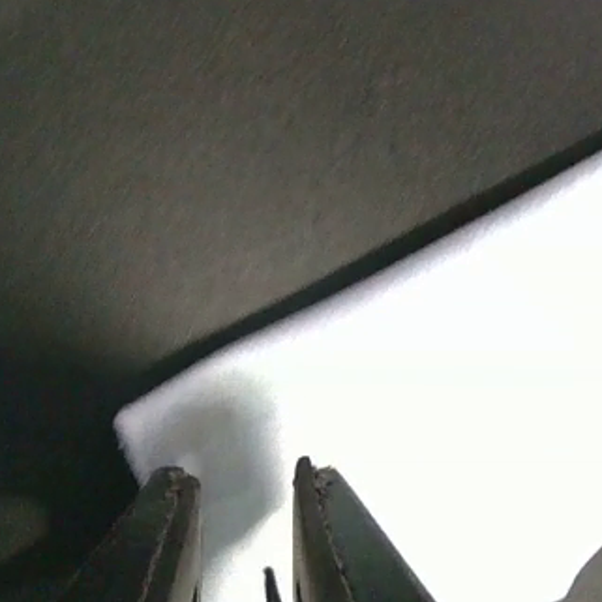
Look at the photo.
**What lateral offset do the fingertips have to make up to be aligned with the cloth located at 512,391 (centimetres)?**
Right 4.2 cm.

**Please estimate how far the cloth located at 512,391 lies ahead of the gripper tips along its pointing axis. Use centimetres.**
2.6 cm.

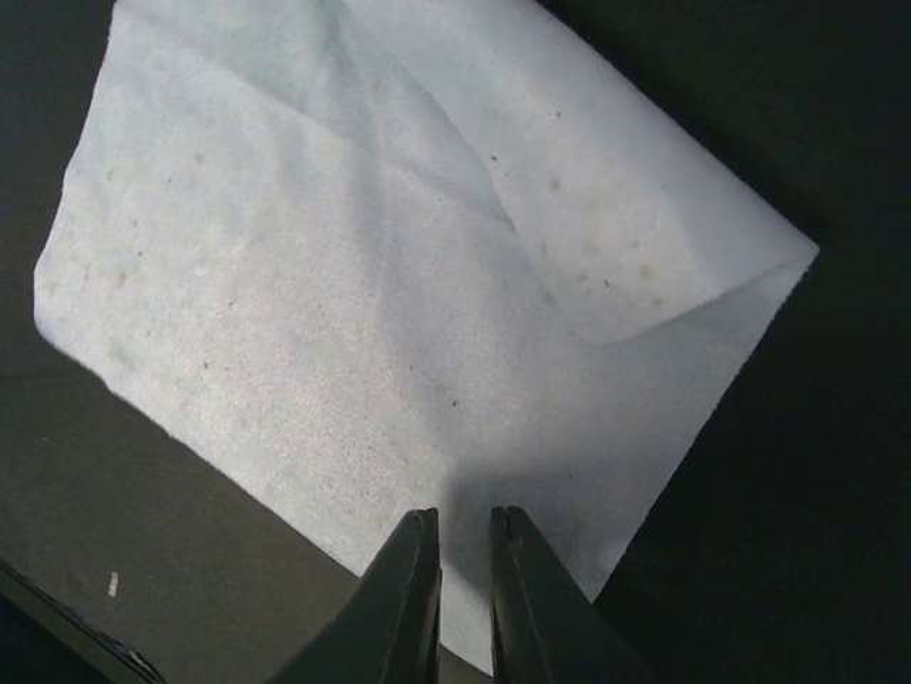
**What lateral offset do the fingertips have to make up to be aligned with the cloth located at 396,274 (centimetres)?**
Left 1.3 cm.

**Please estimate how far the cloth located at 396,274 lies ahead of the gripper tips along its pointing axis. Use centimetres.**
2.4 cm.

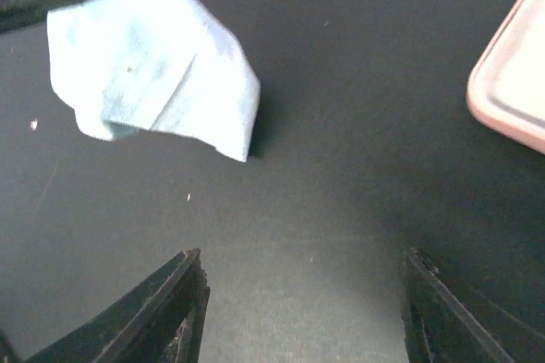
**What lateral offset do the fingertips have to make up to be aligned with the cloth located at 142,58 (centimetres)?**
Left 5.4 cm.

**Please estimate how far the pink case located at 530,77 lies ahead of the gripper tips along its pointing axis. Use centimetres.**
7.6 cm.

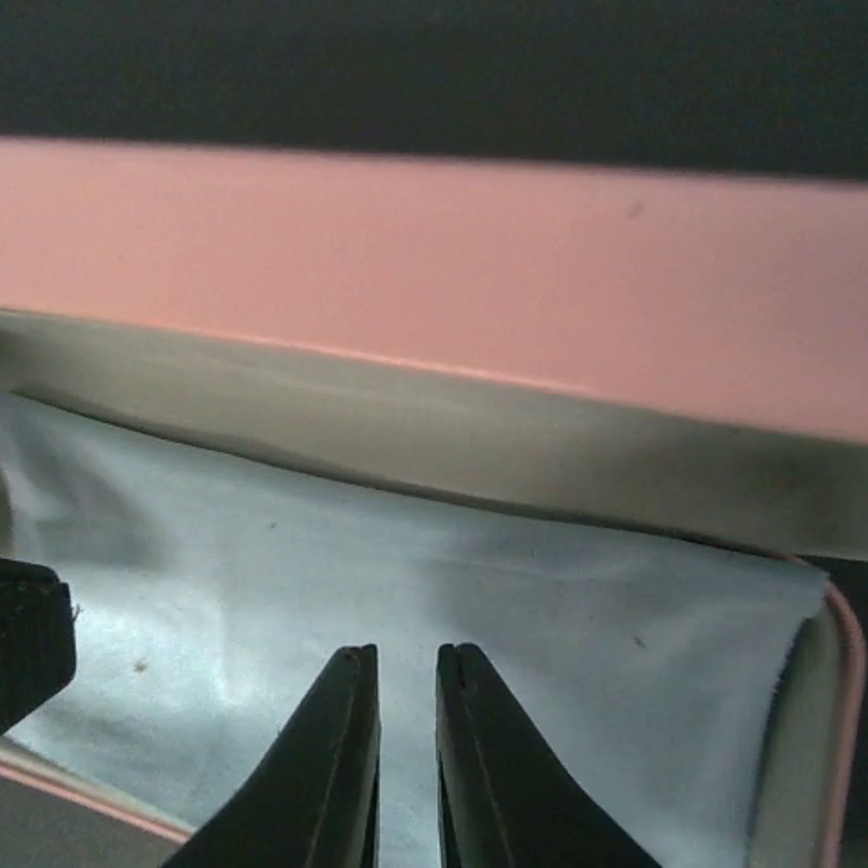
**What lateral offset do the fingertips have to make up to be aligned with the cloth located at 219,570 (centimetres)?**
Left 3.4 cm.

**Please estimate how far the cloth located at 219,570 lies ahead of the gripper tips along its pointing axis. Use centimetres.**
3.4 cm.

